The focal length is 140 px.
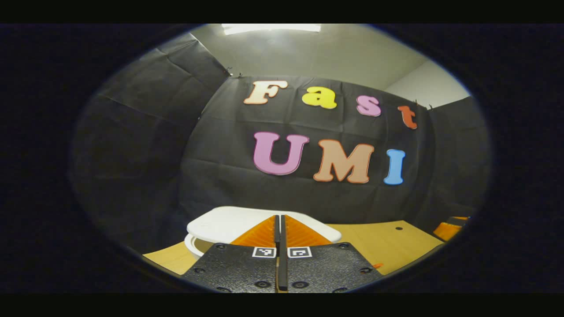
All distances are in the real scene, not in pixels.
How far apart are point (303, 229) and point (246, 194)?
746mm

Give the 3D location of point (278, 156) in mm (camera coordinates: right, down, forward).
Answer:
(-19, -22, 833)

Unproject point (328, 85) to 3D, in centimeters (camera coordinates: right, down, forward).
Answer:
(36.3, -66.5, 89.3)

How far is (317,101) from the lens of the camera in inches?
34.92

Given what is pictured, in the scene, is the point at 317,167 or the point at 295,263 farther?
the point at 317,167

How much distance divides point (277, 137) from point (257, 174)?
287 millimetres

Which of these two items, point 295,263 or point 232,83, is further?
point 232,83

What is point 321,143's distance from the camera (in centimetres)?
81.6

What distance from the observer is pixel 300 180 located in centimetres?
80.5

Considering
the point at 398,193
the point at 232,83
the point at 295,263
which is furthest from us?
the point at 232,83

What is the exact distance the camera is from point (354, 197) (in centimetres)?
75.7

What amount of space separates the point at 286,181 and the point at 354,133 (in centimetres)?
55.9

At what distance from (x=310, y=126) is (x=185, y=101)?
87.5cm

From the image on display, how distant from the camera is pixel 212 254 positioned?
0.062 metres

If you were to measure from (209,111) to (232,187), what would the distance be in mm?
675

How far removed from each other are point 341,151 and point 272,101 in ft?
1.993

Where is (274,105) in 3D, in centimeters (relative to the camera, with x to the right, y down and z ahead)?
(-5.3, -43.5, 89.4)

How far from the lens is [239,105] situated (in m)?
0.905

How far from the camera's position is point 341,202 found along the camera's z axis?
2.504ft

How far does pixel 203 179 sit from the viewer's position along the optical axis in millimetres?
822

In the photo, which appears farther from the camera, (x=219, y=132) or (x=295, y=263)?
(x=219, y=132)

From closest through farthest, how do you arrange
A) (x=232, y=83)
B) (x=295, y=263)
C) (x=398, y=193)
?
(x=295, y=263), (x=398, y=193), (x=232, y=83)

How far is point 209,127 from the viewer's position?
0.878m
